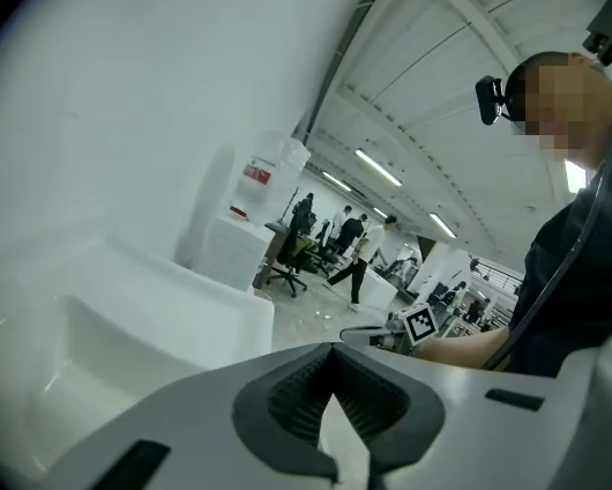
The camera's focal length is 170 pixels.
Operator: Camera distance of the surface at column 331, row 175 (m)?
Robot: It's about 4.927m away.
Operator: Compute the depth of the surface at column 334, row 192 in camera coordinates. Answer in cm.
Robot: About 519.7cm from the camera.
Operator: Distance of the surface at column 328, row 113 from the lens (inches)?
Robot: The depth is 117.3in.
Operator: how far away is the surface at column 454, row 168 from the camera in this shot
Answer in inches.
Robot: 86.2in from the camera.
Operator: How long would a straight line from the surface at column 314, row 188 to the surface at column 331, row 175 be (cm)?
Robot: Straight line: 64.4cm.
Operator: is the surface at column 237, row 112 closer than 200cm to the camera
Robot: Yes
